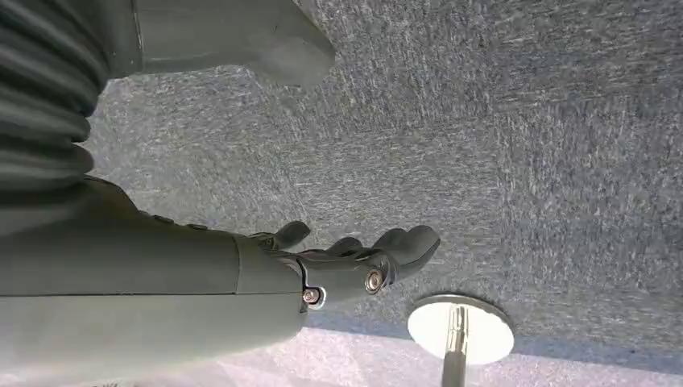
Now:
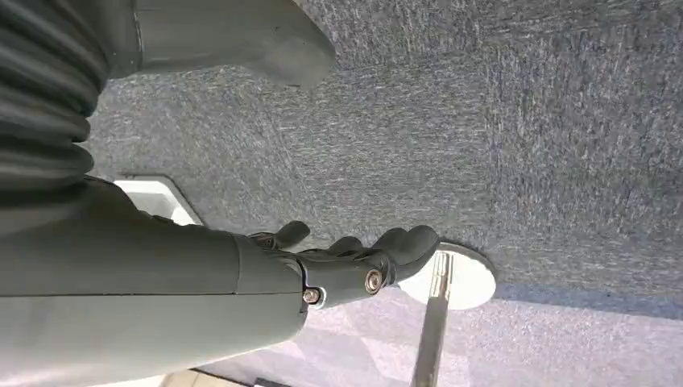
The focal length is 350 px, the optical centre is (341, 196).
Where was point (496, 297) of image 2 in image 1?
[515, 352]
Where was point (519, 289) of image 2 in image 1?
[538, 343]
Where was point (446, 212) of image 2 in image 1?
[461, 265]
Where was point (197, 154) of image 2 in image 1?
[214, 207]
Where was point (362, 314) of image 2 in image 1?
[375, 367]
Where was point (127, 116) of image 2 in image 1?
[149, 171]
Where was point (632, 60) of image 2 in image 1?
[636, 125]
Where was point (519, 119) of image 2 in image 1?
[531, 178]
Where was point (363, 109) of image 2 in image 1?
[378, 167]
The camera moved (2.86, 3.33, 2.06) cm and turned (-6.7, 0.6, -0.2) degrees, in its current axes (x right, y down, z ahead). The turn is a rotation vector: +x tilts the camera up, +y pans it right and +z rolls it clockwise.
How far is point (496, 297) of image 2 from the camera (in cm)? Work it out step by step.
Match in image 1: (515, 352)
Lens distortion: small
Corrected for the turn = (515, 352) rotated by (6.7, -0.6, 0.2) degrees = (503, 305)
Shift in y = 305 − 297 = 8 px, too small to triangulate
Depth by eye ≈ 110.2 cm
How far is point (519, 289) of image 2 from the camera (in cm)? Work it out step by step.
Match in image 1: (538, 343)
Lens distortion: small
Corrected for the turn = (538, 343) rotated by (6.7, -0.6, 0.2) degrees = (525, 297)
Shift in y = 297 − 289 = 8 px, too small to triangulate
Depth by eye ≈ 103.6 cm
